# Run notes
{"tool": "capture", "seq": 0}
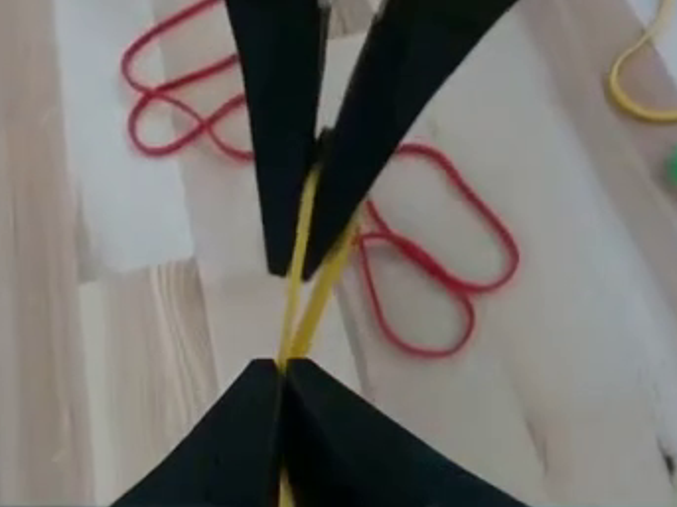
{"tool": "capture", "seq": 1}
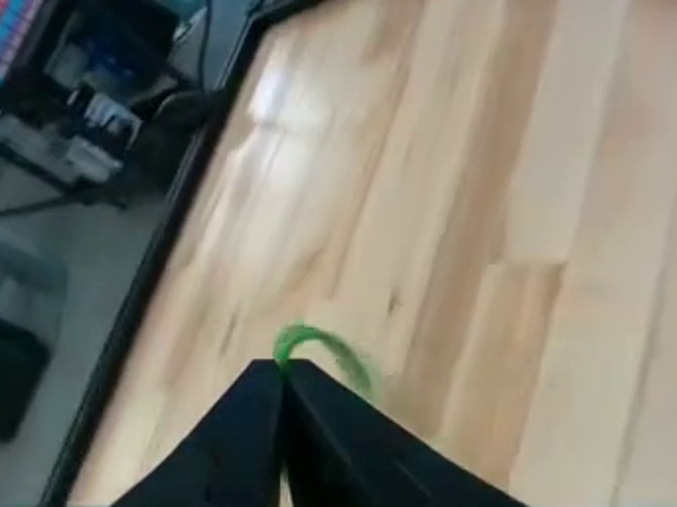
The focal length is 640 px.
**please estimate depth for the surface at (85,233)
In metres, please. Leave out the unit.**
3.236

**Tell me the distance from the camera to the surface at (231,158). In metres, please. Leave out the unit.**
0.645

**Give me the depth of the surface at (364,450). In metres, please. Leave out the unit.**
0.073

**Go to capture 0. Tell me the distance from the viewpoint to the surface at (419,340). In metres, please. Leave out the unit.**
0.209

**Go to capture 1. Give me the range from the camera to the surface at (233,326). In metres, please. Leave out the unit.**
0.510

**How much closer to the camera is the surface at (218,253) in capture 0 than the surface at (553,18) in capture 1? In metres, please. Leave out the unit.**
0.220

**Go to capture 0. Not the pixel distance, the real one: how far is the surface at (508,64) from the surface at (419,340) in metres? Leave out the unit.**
0.114

